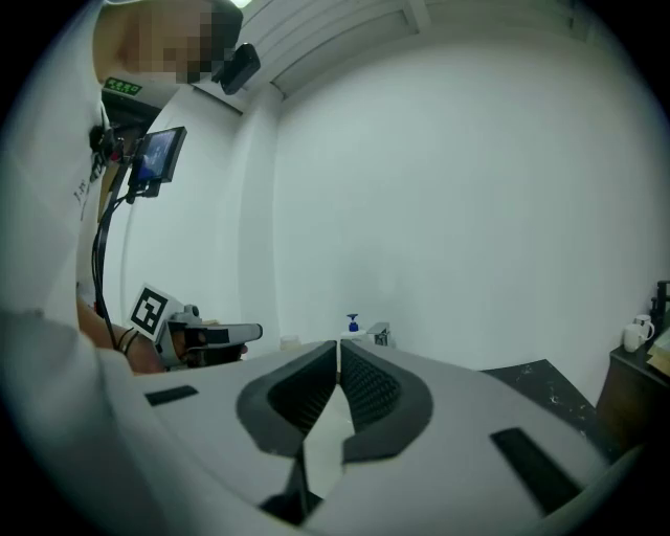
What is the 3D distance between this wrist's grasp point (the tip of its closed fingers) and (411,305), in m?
0.43

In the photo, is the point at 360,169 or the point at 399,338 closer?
the point at 399,338

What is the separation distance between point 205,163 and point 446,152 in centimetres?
127.6

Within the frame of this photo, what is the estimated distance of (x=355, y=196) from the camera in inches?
22.99

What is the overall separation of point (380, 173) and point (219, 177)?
3.246 feet

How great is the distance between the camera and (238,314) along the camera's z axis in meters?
0.62

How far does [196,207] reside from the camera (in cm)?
70.4

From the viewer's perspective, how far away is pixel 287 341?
59.1 cm

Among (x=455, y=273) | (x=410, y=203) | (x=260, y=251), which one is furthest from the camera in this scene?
(x=260, y=251)

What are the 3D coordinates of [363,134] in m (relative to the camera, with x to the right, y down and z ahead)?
(0.119, -0.579, 0.573)

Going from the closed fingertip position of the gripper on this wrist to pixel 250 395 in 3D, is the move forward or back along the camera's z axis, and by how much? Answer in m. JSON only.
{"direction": "back", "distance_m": 0.062}

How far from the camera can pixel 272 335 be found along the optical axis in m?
0.72

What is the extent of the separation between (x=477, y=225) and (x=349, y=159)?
1.800 ft

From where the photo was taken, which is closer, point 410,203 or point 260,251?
point 410,203

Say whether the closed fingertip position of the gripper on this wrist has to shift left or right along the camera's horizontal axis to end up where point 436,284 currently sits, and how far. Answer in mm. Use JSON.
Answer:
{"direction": "right", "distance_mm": 303}

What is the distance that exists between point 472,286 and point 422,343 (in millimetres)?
231

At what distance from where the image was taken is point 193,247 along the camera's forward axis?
0.69m

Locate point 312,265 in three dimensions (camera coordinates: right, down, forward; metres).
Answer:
(-0.104, -0.002, 0.671)

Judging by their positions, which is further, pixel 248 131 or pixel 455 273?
pixel 248 131

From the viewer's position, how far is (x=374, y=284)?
53.3 cm

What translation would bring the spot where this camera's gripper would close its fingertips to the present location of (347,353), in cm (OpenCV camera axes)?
(1.4, 0.4, -1.1)

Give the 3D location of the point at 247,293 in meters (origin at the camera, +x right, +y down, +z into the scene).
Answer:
(-0.405, 0.126, 0.657)

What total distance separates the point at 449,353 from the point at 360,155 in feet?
2.60

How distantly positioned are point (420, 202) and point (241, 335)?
1.869 ft

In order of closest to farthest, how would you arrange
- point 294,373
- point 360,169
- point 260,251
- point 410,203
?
point 294,373 < point 410,203 < point 360,169 < point 260,251

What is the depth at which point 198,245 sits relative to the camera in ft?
2.35

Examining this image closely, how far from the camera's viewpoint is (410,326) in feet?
1.50
